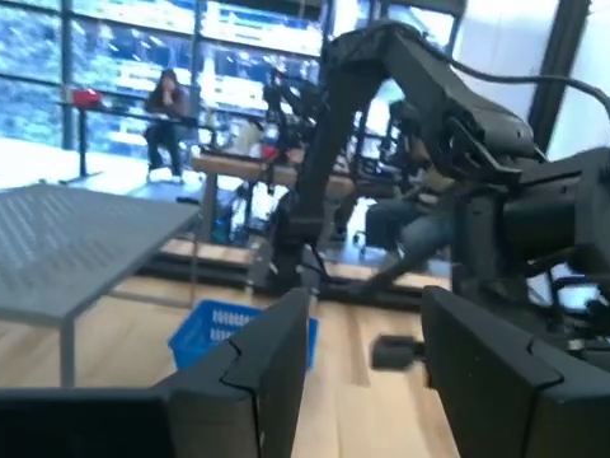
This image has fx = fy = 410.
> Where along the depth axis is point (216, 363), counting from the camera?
0.065 m
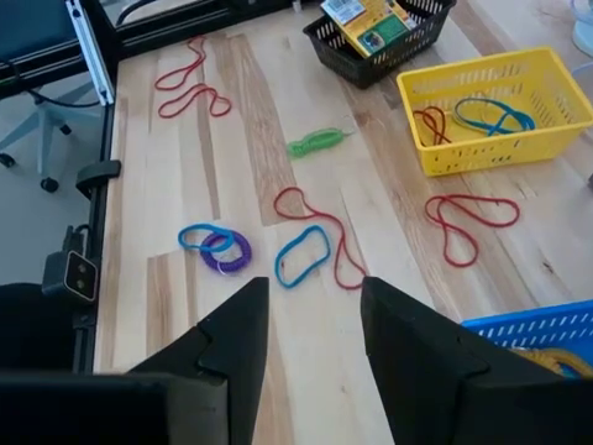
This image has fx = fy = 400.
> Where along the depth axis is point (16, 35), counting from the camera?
1.402 m
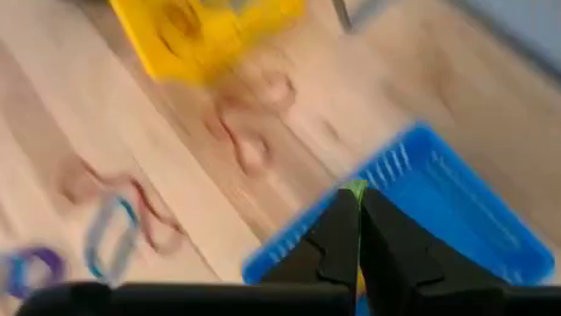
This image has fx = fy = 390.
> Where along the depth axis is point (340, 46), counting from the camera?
0.335 m
